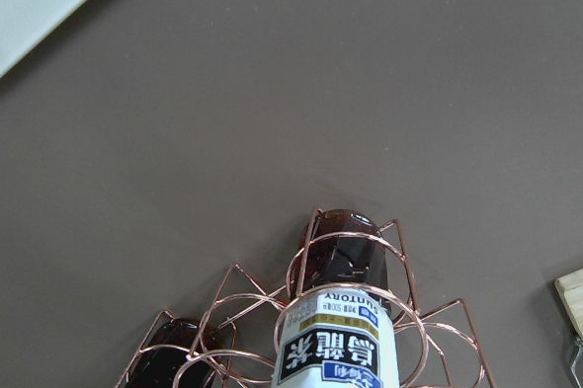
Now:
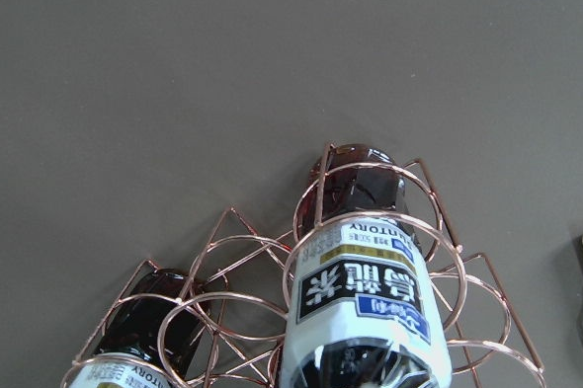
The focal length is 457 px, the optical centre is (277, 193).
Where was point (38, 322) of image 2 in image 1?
[70, 366]
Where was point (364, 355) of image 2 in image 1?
out of view
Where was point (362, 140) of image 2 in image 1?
[346, 205]
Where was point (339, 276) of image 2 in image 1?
[311, 344]
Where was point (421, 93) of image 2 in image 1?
[395, 163]
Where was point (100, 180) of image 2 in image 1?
[121, 243]
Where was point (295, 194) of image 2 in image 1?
[291, 251]
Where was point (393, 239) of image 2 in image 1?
[360, 306]
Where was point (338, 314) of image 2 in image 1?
[308, 378]
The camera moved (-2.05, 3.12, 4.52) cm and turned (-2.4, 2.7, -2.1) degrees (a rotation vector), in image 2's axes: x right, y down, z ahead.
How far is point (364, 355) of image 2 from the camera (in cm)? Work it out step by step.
Match in image 1: out of view, so can't triangulate
Estimated depth ≈ 14.5 cm
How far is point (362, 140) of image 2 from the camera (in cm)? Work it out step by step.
Match in image 1: (346, 205)
Lens distortion: small
Without the rotation = (346, 205) rotated by (2.4, -2.7, 2.1) degrees = (324, 188)
Disparity in y = 188 - 140 = 48 px
Pixels from centre = 188 - 193 = -5 px
Depth = (focal length · move down - pixels from centre · move ahead) / disparity = (457 · 3.12 - (-5) · 4.52) / 48 = (1425.84 - (-22.6)) / 48 = 1448.44 / 48 = 30.2 cm
